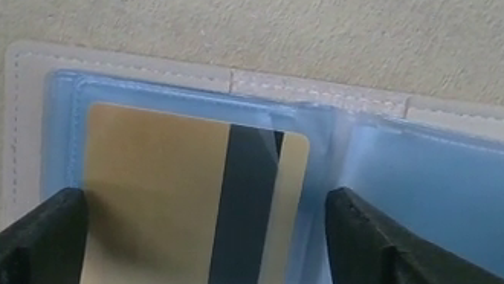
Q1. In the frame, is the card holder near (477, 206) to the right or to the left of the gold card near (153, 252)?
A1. right

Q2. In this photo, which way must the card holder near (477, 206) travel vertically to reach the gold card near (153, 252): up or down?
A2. down

